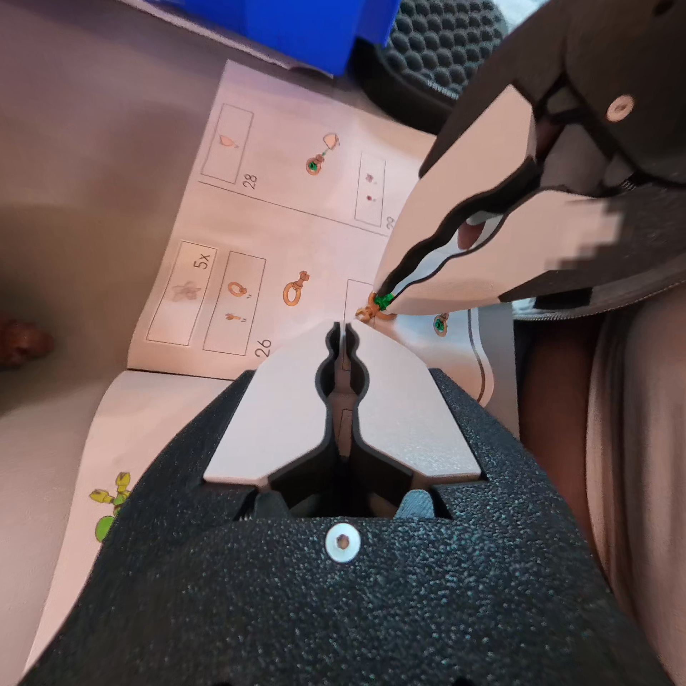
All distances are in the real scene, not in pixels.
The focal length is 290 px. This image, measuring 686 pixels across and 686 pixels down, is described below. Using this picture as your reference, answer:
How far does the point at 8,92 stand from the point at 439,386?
0.768ft

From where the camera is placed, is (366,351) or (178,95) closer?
(366,351)

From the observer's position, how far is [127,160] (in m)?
0.144

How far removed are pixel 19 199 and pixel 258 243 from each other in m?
0.100

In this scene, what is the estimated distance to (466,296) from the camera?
4.84 inches

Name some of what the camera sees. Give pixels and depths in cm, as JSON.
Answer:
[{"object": "booklet", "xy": [297, 230], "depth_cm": 16.1}, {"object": "blue box", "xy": [297, 29], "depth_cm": 16.7}]

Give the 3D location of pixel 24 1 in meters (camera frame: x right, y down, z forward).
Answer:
(-0.166, -0.178, 0.150)

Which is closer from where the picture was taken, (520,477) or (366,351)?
(520,477)

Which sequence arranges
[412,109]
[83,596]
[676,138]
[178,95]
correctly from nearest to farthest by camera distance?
[83,596] < [676,138] < [178,95] < [412,109]

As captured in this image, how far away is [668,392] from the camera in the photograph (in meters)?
0.147

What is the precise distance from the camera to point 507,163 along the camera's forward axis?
105mm

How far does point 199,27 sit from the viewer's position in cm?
17.4

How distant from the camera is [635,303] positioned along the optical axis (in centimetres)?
18.0

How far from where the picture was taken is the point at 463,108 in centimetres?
11.0

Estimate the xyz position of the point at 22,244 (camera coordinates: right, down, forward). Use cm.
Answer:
(-13.5, -4.1, 12.1)

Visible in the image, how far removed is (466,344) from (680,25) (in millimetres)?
129

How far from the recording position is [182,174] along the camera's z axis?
15.0 centimetres

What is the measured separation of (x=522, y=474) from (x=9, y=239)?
20.1 cm
